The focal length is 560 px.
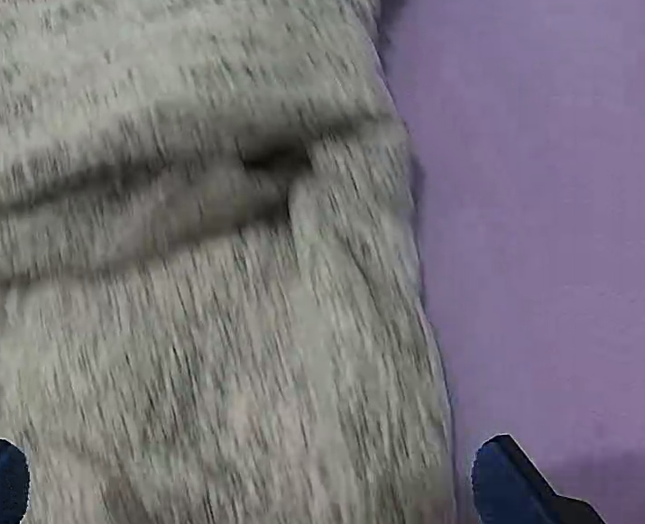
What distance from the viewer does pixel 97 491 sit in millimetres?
145

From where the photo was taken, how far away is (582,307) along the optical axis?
0.166m

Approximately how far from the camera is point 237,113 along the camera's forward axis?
173 mm

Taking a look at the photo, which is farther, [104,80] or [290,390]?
[104,80]

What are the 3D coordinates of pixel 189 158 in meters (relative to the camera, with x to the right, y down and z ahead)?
(-0.042, -0.034, 0.173)

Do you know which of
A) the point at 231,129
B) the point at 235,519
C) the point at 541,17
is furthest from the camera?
the point at 541,17

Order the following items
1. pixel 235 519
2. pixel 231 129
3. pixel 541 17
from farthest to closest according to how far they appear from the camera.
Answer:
pixel 541 17, pixel 231 129, pixel 235 519

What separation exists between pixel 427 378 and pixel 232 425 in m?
0.057

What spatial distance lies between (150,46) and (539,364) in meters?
0.176

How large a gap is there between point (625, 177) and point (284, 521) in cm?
16.8

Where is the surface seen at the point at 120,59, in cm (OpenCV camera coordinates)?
(-7.5, -7.8, 19.2)

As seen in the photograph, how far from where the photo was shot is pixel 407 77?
0.768 feet

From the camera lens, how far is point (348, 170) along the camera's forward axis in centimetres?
17.1

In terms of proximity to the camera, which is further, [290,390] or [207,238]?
[207,238]

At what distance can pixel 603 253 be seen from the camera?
17.3 centimetres

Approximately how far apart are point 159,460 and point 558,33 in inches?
9.70

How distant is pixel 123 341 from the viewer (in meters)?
0.174

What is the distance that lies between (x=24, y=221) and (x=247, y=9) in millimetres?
117

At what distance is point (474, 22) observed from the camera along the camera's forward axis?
24.8 cm

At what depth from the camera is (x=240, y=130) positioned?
174mm

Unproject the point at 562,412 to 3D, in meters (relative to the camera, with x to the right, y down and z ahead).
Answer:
(0.073, 0.043, 0.151)

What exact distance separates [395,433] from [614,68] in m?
0.189

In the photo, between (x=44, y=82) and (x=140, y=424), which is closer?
(x=140, y=424)
